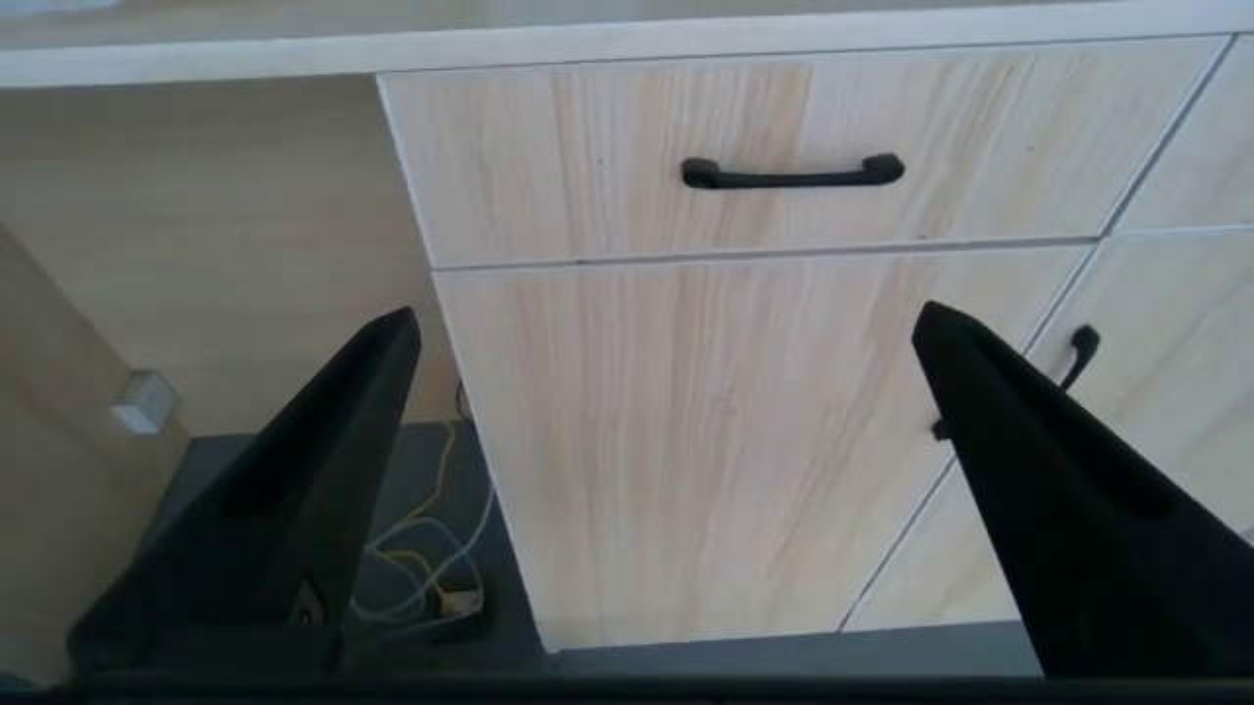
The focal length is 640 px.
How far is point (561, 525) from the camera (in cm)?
73.8
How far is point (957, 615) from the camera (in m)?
1.035
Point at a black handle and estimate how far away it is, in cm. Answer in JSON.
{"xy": [882, 173], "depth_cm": 38.4}
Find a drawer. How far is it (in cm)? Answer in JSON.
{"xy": [545, 149], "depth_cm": 35.7}
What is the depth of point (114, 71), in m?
0.299
